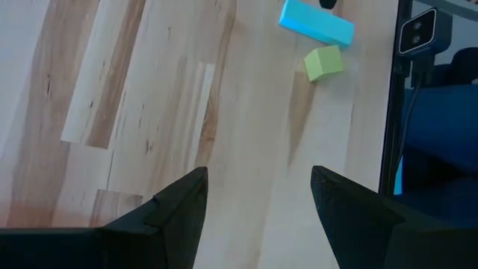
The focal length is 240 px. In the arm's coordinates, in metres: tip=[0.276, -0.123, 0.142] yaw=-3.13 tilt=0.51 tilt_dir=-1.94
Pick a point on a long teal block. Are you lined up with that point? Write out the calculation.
Long teal block: pixel (304, 19)
Going straight down, the gripper lands at: (221, 171)
Offset right in the picture ≈ 0.096 m
Offset up in the picture ≈ 0.179 m
Picture right, in the arm's axes = (cos(yaw), sin(yaw)) = (cos(-3.13), sin(-3.13)) = (-1.000, -0.012)
Picture up, in the arm's axes = (-sin(yaw), cos(yaw)) = (0.012, -1.000)
Move = offset right × picture right + offset up × picture up = 0.096 × (-1.000, -0.012) + 0.179 × (0.012, -1.000) = (-0.094, -0.180) m
Goal = tip + move = (0.276, -0.123) + (-0.094, -0.180) = (0.182, -0.303) m
Length of the move = √((-0.094)² + (-0.180)²) = 0.203 m
Lined up (within 0.02 m)? 0.203 ≥ 0.02, so no
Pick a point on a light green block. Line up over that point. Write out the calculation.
Light green block: pixel (323, 60)
Going straight down, the gripper lands at: (221, 171)
Offset right in the picture ≈ 0.109 m
Offset up in the picture ≈ 0.122 m
Picture right, in the arm's axes = (cos(yaw), sin(yaw)) = (cos(-3.13), sin(-3.13)) = (-1.000, -0.012)
Picture up, in the arm's axes = (-sin(yaw), cos(yaw)) = (0.012, -1.000)
Move = offset right × picture right + offset up × picture up = 0.109 × (-1.000, -0.012) + 0.122 × (0.012, -1.000) = (-0.108, -0.123) m
Goal = tip + move = (0.276, -0.123) + (-0.108, -0.123) = (0.168, -0.246) m
Length of the move = √((-0.108)² + (-0.123)²) = 0.164 m
Lined up before the move (within 0.02 m)? 0.164 ≥ 0.02, so no
